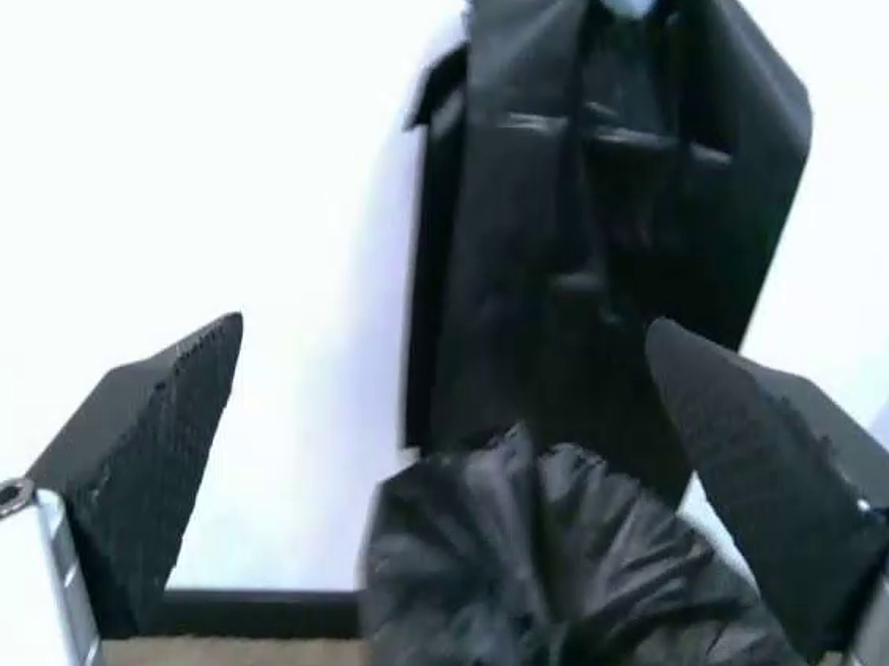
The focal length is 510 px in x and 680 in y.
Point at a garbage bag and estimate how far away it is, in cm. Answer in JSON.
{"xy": [615, 159], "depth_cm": 41.4}
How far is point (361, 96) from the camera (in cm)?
43.3
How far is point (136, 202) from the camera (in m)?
0.437
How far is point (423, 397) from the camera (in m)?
0.482
